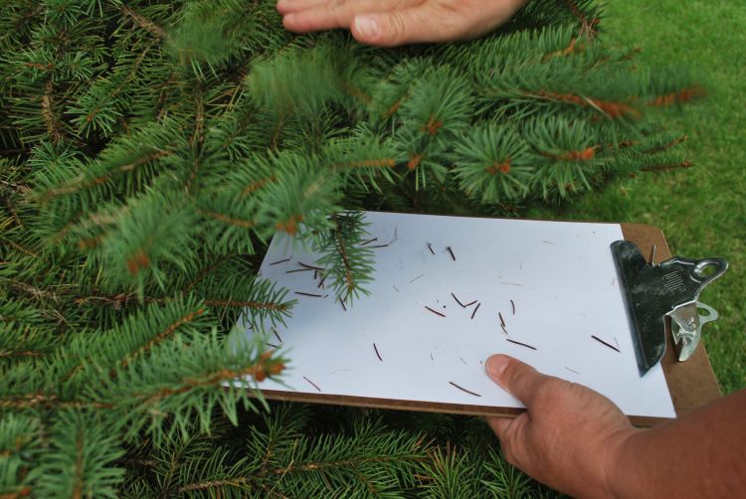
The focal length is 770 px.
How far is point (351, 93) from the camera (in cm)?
43.0
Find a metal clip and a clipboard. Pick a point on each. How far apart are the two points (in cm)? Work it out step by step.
Metal clip: at (664, 300), depth ≈ 49.8 cm
Clipboard: at (679, 375), depth ≈ 49.3 cm
Gap across the image ≈ 4.8 cm
Depth gap = 49.8 − 49.3 = 0.5 cm
Straight-line distance = √(gap across the image² + depth gap²) = √(4.8² + 0.5²) = 4.8 cm
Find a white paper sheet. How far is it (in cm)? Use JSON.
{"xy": [459, 340], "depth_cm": 48.6}
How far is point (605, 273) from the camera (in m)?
0.527
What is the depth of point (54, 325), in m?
0.423
